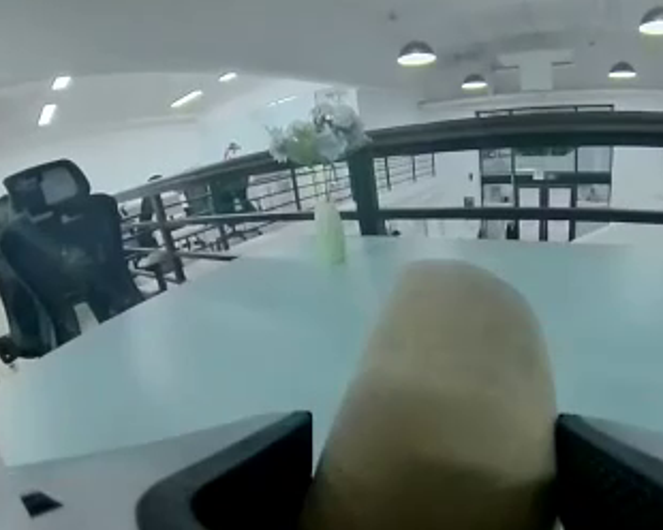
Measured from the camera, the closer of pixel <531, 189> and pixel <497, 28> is pixel <497, 28>.
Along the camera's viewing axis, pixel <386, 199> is 6.23 m out.
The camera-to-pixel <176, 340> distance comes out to 0.49 m.
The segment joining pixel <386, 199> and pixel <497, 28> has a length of 3.63 m.
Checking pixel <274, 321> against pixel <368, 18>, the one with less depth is pixel <274, 321>.
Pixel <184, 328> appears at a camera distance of 0.53 m.
